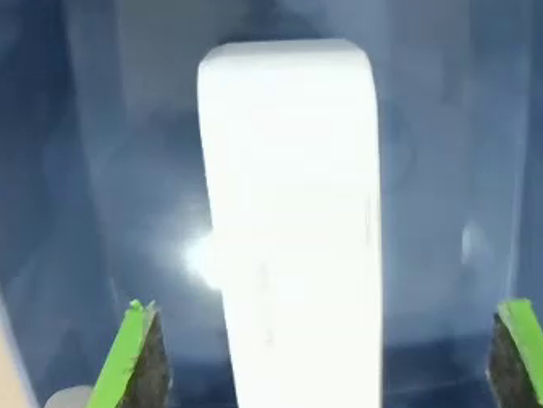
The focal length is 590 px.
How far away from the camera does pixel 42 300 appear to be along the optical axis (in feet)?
0.604

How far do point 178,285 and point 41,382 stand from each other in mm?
89

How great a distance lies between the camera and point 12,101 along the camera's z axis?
16.9 centimetres

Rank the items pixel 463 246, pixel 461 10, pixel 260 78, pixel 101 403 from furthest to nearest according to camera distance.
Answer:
pixel 463 246 → pixel 461 10 → pixel 260 78 → pixel 101 403

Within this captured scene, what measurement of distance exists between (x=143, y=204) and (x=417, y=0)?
138 mm

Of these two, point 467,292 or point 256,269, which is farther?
point 467,292

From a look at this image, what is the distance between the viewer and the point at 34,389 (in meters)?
0.172

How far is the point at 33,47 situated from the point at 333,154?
0.109 meters

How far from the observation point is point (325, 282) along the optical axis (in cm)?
16.9

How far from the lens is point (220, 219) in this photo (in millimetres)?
160

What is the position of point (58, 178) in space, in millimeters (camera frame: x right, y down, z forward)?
(-77, -8, 204)

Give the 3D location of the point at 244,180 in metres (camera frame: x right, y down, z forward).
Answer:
(-0.007, -0.006, 0.155)

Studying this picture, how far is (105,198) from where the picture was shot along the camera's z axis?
238mm

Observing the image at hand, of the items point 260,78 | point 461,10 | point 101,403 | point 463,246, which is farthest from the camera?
point 463,246

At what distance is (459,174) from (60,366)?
6.81 inches

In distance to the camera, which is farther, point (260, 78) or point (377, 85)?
point (377, 85)

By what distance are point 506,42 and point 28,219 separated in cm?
18.9

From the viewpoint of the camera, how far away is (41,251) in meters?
0.186

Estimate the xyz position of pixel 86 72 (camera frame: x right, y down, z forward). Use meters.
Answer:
(-0.073, -0.050, 0.218)

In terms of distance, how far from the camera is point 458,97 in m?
0.224

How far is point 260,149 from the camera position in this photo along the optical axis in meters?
0.153

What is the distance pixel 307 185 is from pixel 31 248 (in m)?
0.092

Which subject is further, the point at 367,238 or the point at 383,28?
the point at 383,28
